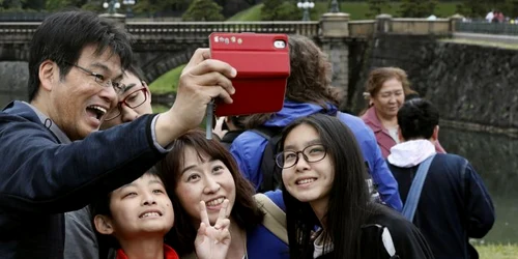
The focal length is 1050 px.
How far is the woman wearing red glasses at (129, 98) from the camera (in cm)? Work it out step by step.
Opposite edges: (133, 66), (105, 129)
Actual span ≈ 21.0 cm
Span in pixels = √((133 − 105)² + (129 − 66)²) = 69 px
Depth = focal length × actual span ÷ span in pixels = 1050 × 21.0 ÷ 69 = 319.6 cm
